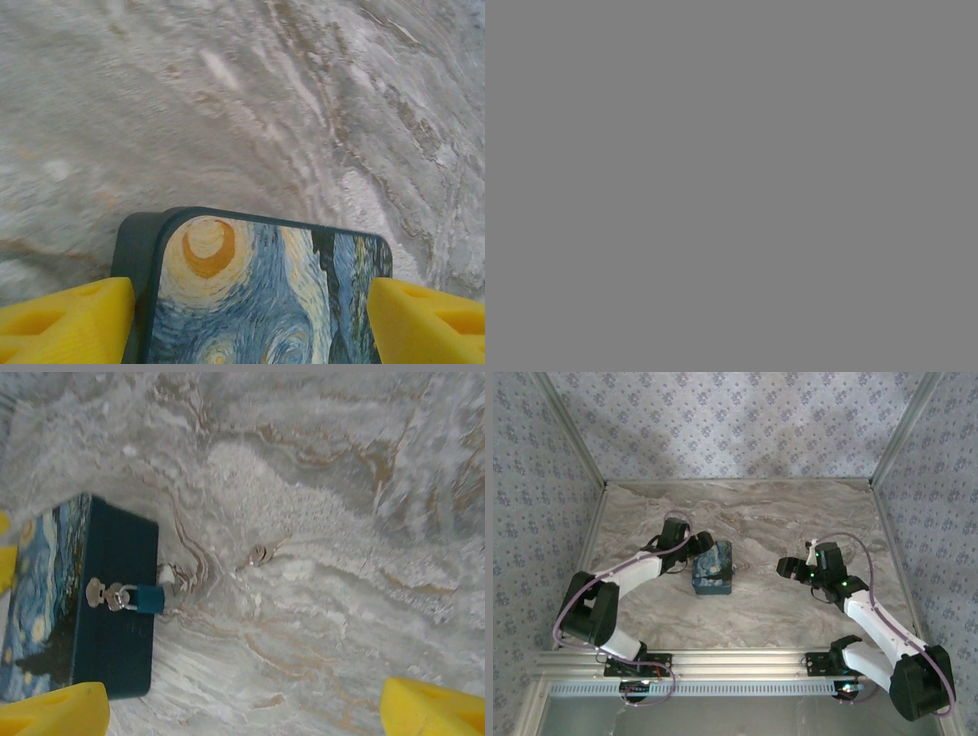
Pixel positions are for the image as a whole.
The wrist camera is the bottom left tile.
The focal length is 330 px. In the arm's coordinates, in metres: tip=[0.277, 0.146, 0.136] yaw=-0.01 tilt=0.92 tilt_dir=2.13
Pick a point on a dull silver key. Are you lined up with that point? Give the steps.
Dull silver key: at (259, 553)
Spot straight below the gripper: (366, 682)
Error right in the picture ≈ -0.068 m
Error up in the picture ≈ 0.093 m
Picture right, in the arm's axes = (cos(yaw), sin(yaw)) = (cos(-0.01), sin(-0.01)) = (1.000, -0.010)
Picture up, in the arm's axes = (-sin(yaw), cos(yaw)) = (0.010, 1.000)
Move = error right × picture right + error up × picture up = -0.068 × (1.000, -0.010) + 0.093 × (0.010, 1.000) = (-0.067, 0.094) m
Target = tip + move = (0.277, 0.146) + (-0.067, 0.094) = (0.210, 0.240) m
Length of the move = √((-0.067)² + 0.094²) = 0.115 m
Lined up (within 0.02 m)? 0.115 ≥ 0.02, so no
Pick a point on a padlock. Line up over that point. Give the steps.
Padlock: at (149, 597)
Spot straight below the gripper: (366, 682)
Error right in the picture ≈ -0.169 m
Error up in the picture ≈ 0.070 m
Picture right, in the arm's axes = (cos(yaw), sin(yaw)) = (cos(-0.01), sin(-0.01)) = (1.000, -0.010)
Picture up, in the arm's axes = (-sin(yaw), cos(yaw)) = (0.010, 1.000)
Move = error right × picture right + error up × picture up = -0.169 × (1.000, -0.010) + 0.070 × (0.010, 1.000) = (-0.168, 0.072) m
Target = tip + move = (0.277, 0.146) + (-0.168, 0.072) = (0.109, 0.218) m
Length of the move = √((-0.168)² + 0.072²) = 0.183 m
Lined up before the move (within 0.02 m)? 0.183 ≥ 0.02, so no
